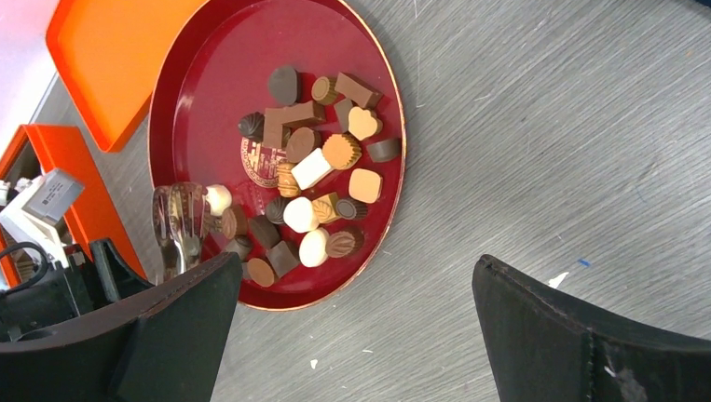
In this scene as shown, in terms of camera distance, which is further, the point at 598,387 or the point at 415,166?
the point at 415,166

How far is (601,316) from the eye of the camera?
86 mm

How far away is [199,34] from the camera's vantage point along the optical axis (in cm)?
41.3

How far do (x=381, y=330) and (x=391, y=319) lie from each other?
0.016 m

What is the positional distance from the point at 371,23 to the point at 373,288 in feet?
0.736

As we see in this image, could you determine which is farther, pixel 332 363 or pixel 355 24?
pixel 332 363

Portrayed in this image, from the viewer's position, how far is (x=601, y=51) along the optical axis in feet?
0.854

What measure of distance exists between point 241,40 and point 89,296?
26.5cm

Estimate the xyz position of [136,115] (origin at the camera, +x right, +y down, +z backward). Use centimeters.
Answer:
(-25.6, -10.0, -47.6)

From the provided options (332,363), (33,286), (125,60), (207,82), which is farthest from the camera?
(125,60)

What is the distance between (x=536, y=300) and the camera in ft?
0.319

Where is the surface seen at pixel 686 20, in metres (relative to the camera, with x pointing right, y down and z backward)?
(0.197, -0.108, -0.239)

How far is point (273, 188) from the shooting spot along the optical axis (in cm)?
39.4

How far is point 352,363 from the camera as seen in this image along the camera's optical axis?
1.217ft

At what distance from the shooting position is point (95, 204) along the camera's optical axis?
50.9 centimetres

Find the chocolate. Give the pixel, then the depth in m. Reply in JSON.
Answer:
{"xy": [311, 172], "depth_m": 0.351}

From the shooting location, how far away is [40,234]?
11.47 inches

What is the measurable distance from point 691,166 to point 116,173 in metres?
0.584
